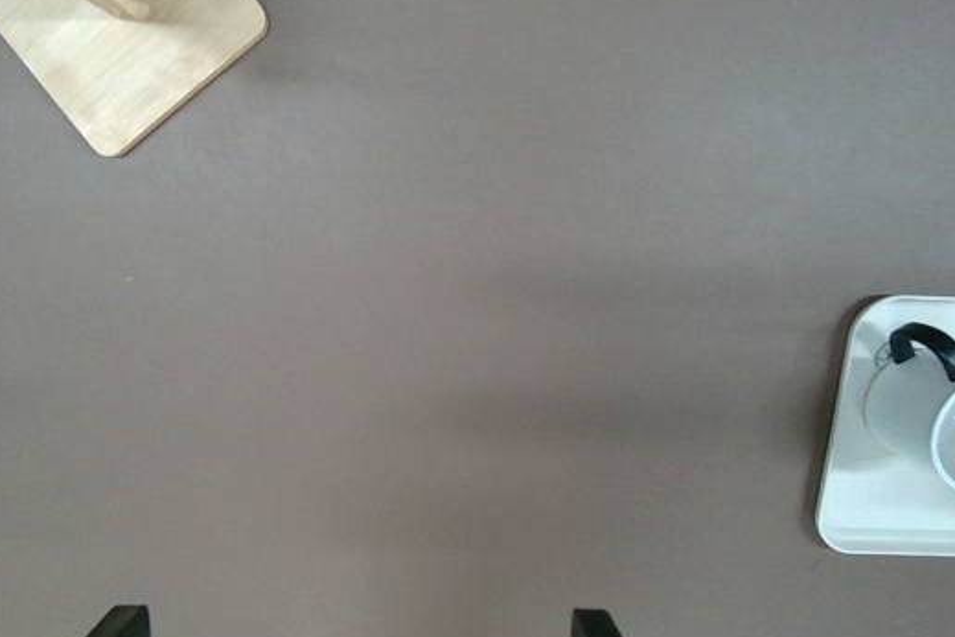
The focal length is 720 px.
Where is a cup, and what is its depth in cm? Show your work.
Position in the image: (924, 402)
Edges: (926, 324), (926, 464)
Size in pixels = 464 - 324 = 140 px
Real size ≈ 10.0 cm
Distance = focal length * real size / size in pixels = 720 * 10.0 / 140 = 51.4 cm
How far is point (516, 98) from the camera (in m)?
0.521
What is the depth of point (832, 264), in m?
0.552
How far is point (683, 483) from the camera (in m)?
0.596
